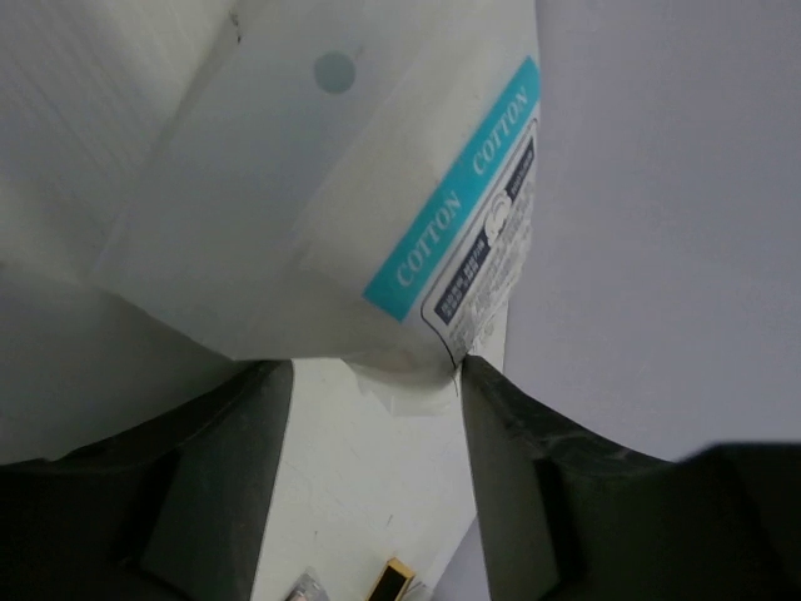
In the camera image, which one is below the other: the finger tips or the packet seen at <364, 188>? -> the finger tips
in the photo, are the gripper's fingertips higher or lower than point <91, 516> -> higher
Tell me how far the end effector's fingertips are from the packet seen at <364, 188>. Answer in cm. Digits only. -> 6.3
